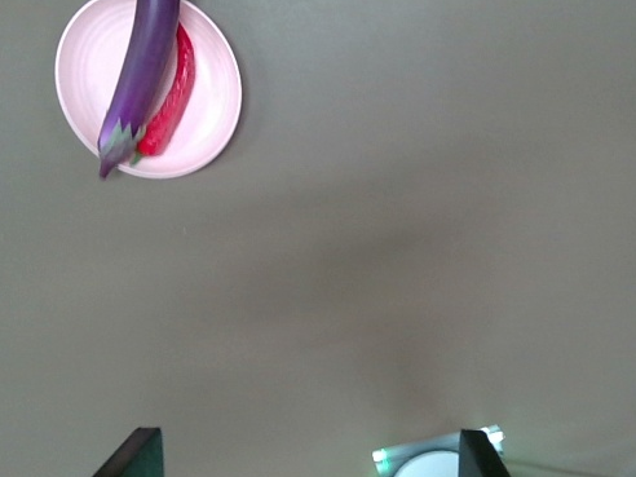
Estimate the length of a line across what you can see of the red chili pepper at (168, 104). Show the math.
Physical size ≈ 13.4 cm
Opposite edges: (152, 156), (190, 41)
Apparent size = sqrt((190 - 152)^2 + (156 - 41)^2) = 121 px
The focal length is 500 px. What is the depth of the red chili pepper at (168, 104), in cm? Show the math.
Distance = focal length * physical size / apparent size = 500 * 13.4 / 121 = 55.4 cm
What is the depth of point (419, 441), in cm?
75.6
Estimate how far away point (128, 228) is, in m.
0.624
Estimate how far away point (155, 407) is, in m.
0.712
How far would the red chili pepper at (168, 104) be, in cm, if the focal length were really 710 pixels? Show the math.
Distance = focal length * physical size / apparent size = 710 * 13.4 / 121 = 78.6 cm
